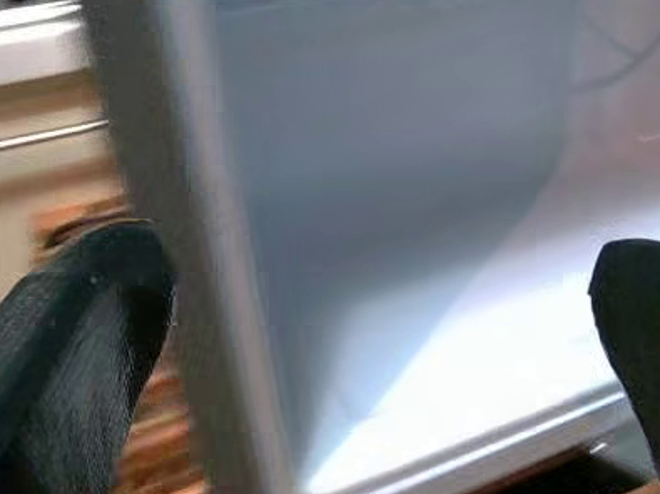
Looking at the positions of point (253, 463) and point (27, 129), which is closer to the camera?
point (253, 463)

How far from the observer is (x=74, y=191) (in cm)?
62.6

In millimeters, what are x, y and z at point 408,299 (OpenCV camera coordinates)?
(45, 30, 395)

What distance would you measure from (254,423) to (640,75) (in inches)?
15.29

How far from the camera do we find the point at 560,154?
19.95 inches

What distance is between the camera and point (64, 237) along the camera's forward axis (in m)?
0.622

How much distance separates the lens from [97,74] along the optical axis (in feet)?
0.578

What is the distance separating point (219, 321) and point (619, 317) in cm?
14.5

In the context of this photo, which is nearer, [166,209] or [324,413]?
[166,209]

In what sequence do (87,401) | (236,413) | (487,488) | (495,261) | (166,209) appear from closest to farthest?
(87,401)
(166,209)
(236,413)
(487,488)
(495,261)

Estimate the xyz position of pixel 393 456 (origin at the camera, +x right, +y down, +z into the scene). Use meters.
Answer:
(0.028, 0.092, 0.304)

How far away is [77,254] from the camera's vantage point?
0.081 metres

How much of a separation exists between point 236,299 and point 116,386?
0.134m

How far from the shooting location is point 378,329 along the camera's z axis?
1.236ft

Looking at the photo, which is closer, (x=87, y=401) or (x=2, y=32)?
(x=87, y=401)

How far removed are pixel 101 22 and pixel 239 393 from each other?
132 millimetres

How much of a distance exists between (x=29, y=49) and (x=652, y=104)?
49.5 centimetres

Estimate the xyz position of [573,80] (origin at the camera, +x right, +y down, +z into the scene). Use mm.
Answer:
(179, -122, 485)

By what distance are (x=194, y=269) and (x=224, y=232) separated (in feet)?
0.054

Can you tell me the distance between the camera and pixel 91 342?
0.072 metres

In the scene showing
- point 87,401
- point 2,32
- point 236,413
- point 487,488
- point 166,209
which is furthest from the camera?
point 2,32

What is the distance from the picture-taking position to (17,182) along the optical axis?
603 millimetres

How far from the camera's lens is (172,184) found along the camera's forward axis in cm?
19.2
